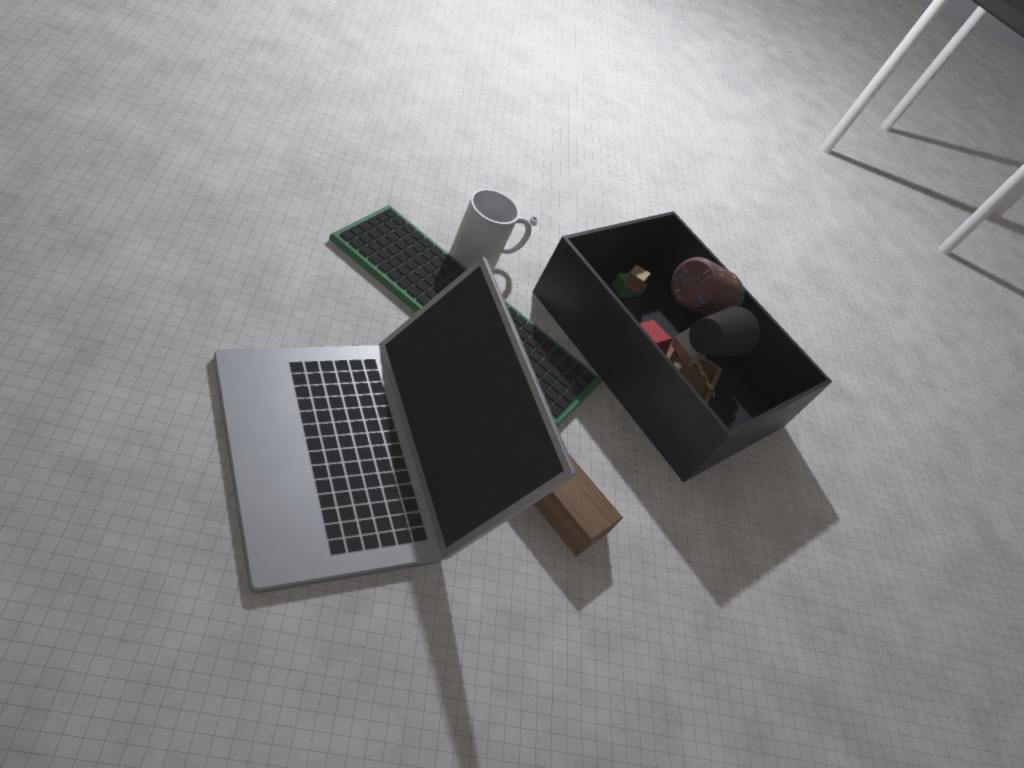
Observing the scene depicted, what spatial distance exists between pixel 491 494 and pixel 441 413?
0.432ft

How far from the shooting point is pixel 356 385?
989mm

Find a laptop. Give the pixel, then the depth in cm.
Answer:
(387, 442), 95.4 cm

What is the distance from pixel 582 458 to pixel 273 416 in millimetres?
409

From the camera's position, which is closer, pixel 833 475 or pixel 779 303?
pixel 833 475

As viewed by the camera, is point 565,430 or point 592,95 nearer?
point 565,430

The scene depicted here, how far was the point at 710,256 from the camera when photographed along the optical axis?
4.170 ft

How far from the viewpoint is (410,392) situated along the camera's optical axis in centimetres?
98.5

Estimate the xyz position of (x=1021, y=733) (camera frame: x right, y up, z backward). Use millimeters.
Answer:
(681, -467, -1046)

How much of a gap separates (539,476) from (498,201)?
0.525m

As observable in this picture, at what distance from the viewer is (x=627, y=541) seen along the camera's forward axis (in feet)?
3.306

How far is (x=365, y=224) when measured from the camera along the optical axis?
1.173 meters

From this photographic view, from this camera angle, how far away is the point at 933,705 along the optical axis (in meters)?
1.022

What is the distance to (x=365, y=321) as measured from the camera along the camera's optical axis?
107.8 cm

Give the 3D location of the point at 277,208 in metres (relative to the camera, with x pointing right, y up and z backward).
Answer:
(-0.345, 0.258, -1.152)

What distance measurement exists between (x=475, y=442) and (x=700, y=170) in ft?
3.422

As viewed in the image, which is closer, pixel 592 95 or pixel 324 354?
pixel 324 354

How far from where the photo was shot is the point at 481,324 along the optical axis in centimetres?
94.1
